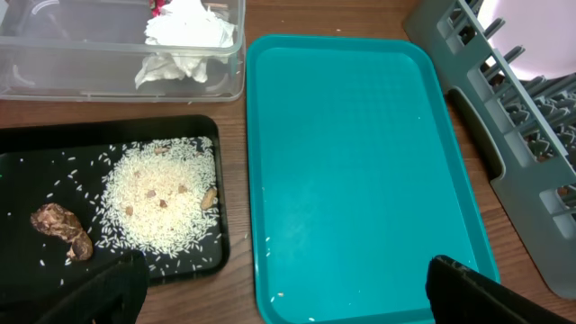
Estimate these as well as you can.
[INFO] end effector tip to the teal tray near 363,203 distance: 305 millimeters.
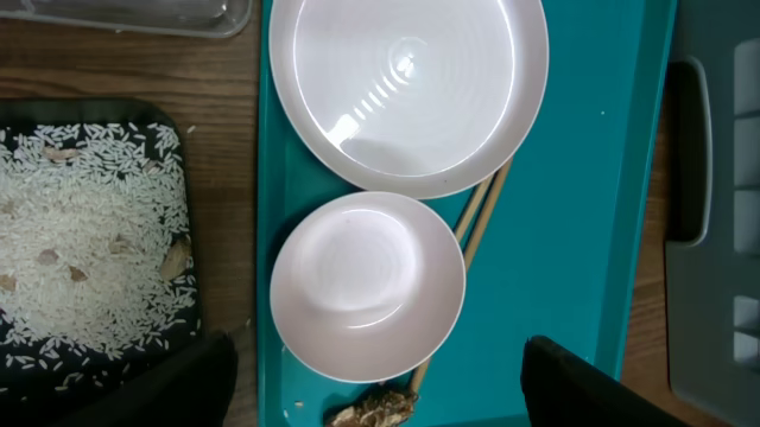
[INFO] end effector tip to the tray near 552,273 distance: 265 millimeters.
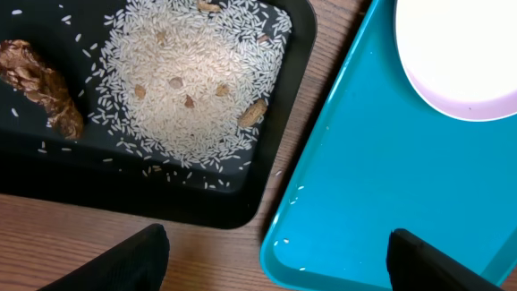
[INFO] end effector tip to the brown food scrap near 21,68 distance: 208 millimeters.
